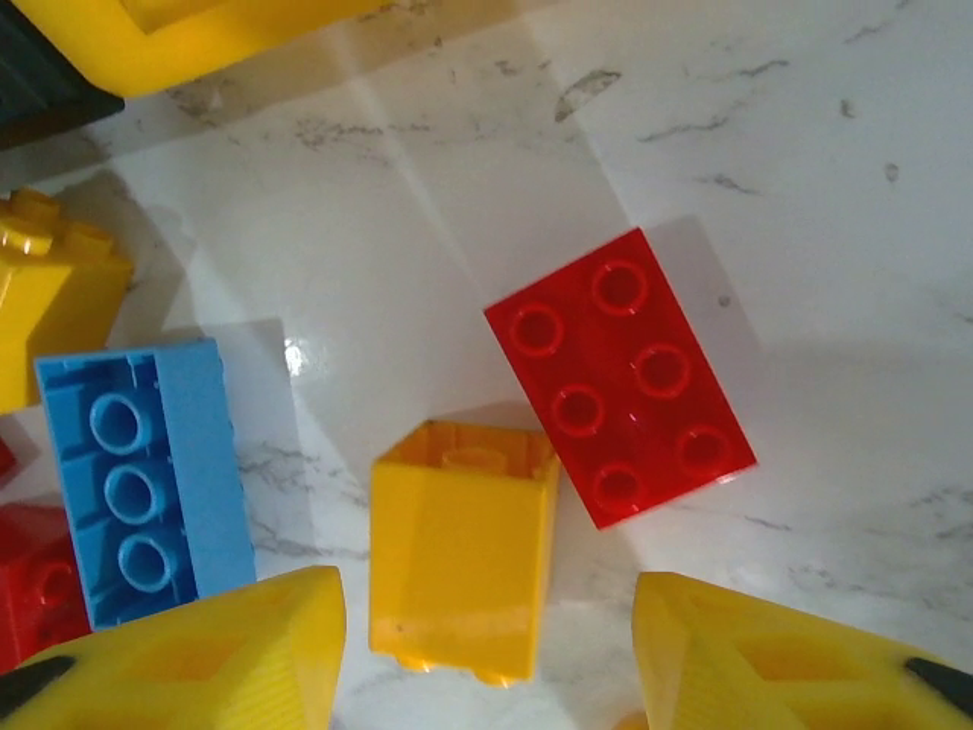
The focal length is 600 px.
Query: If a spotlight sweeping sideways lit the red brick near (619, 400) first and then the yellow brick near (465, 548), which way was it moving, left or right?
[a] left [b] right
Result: a
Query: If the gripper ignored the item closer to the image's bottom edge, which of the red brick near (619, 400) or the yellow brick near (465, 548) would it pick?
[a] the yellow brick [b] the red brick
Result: b
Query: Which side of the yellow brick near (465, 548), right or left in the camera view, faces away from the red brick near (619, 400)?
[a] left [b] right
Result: a
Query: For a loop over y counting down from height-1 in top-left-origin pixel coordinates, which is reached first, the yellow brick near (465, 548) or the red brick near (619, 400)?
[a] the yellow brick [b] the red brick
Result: a
